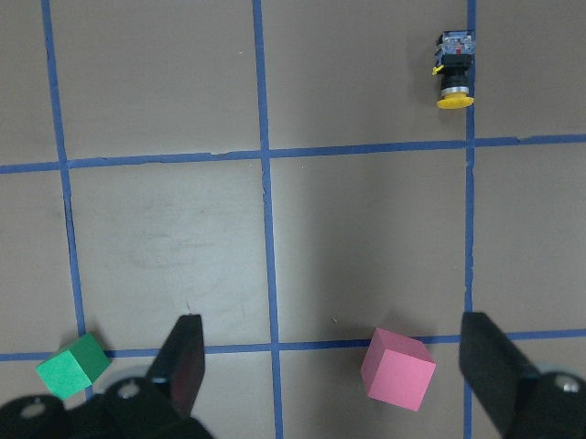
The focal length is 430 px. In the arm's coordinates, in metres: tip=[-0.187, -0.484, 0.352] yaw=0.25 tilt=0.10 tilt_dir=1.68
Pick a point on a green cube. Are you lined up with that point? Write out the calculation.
Green cube: pixel (74, 368)
Spot straight below the gripper: (313, 217)
Gap right in the image ≈ -0.277 m
Gap up in the image ≈ -0.165 m
Image right, in the arm's axes = (cos(yaw), sin(yaw)) = (cos(0.25), sin(0.25)) = (0.969, 0.247)
Image up, in the arm's axes = (-sin(yaw), cos(yaw)) = (-0.247, 0.969)
Move = gap right * image right + gap up * image up = -0.277 * (0.969, 0.247) + (-0.165) * (-0.247, 0.969) = (-0.228, -0.228) m
Goal = tip + move = (-0.187, -0.484) + (-0.228, -0.228) = (-0.415, -0.712) m
Length of the move = sqrt((-0.228)^2 + (-0.228)^2) = 0.322 m
Lined up (within 0.02 m)? 0.322 >= 0.02, so no
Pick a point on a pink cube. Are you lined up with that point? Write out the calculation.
Pink cube: pixel (397, 368)
Spot straight below the gripper: (313, 217)
Gap right in the image ≈ 0.088 m
Gap up in the image ≈ -0.161 m
Image right, in the arm's axes = (cos(yaw), sin(yaw)) = (cos(0.25), sin(0.25)) = (0.969, 0.247)
Image up, in the arm's axes = (-sin(yaw), cos(yaw)) = (-0.247, 0.969)
Move = gap right * image right + gap up * image up = 0.088 * (0.969, 0.247) + (-0.161) * (-0.247, 0.969) = (0.125, -0.134) m
Goal = tip + move = (-0.187, -0.484) + (0.125, -0.134) = (-0.062, -0.618) m
Length of the move = sqrt(0.125^2 + (-0.134)^2) = 0.183 m
Lined up (within 0.02 m)? 0.183 >= 0.02, so no
